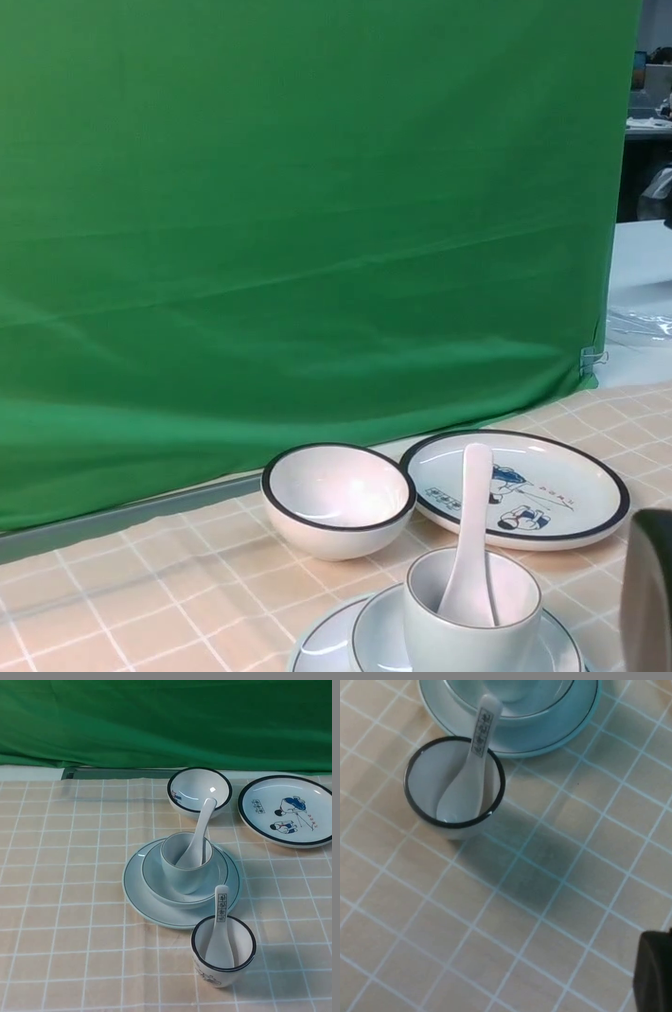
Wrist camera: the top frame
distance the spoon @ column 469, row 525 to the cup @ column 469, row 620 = 5 cm
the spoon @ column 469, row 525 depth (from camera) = 48 cm
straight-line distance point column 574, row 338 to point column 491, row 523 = 32 cm
